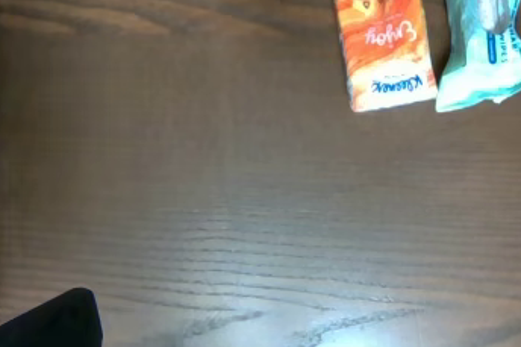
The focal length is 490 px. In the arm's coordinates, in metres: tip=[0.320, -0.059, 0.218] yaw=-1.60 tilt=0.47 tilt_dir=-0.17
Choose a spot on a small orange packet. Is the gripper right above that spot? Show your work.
Small orange packet: at (377, 8)
Going straight down, the gripper lands at: (306, 197)
Offset right in the picture ≈ 0.041 m
Offset up in the picture ≈ 0.116 m
Picture right, in the arm's axes = (cos(yaw), sin(yaw)) = (cos(-1.60), sin(-1.60)) = (-0.029, -1.000)
Picture up, in the arm's axes = (-sin(yaw), cos(yaw)) = (1.000, -0.029)
Move = offset right × picture right + offset up × picture up = 0.041 × (-0.029, -1.000) + 0.116 × (1.000, -0.029) = (0.115, -0.044) m
Goal = tip + move = (0.320, -0.059) + (0.115, -0.044) = (0.435, -0.103) m
Length of the move = √(0.115² + (-0.044)²) = 0.123 m
Lined up (within 0.02 m)? 0.123 ≥ 0.02, so no
